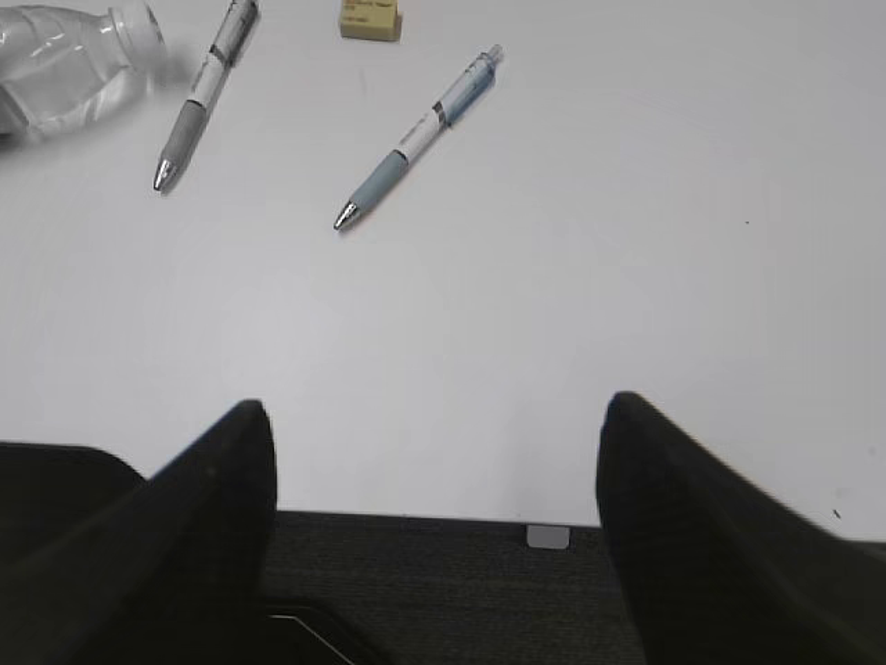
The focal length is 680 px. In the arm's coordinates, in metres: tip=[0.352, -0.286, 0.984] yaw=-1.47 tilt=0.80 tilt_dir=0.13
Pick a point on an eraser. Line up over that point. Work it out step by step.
Eraser: pixel (367, 20)
Where the gripper would land: (448, 523)
Gap right in the picture ≈ -0.040 m
Gap up in the picture ≈ 0.276 m
Picture right, in the arm's axes = (cos(yaw), sin(yaw)) = (cos(-1.47), sin(-1.47)) = (0.101, -0.995)
Picture up, in the arm's axes = (-sin(yaw), cos(yaw)) = (0.995, 0.101)
Move = gap right × picture right + gap up × picture up = -0.040 × (0.101, -0.995) + 0.276 × (0.995, 0.101) = (0.271, 0.068) m
Target = tip + move = (0.352, -0.286) + (0.271, 0.068) = (0.623, -0.218) m
Distance to move = √(0.271² + 0.068²) = 0.279 m
Already lined up (within 0.02 m)? 0.279 ≥ 0.02, so no
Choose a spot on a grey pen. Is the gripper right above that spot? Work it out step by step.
Grey pen: pixel (478, 76)
Where the gripper would land: (448, 523)
Gap right in the picture ≈ 0.022 m
Gap up in the picture ≈ 0.238 m
Picture right, in the arm's axes = (cos(yaw), sin(yaw)) = (cos(-1.47), sin(-1.47)) = (0.101, -0.995)
Picture up, in the arm's axes = (-sin(yaw), cos(yaw)) = (0.995, 0.101)
Move = gap right × picture right + gap up × picture up = 0.022 × (0.101, -0.995) + 0.238 × (0.995, 0.101) = (0.239, 0.002) m
Target = tip + move = (0.352, -0.286) + (0.239, 0.002) = (0.591, -0.284) m
Distance to move = √(0.239² + 0.002²) = 0.239 m
Lined up (within 0.02 m)? 0.239 ≥ 0.02, so no
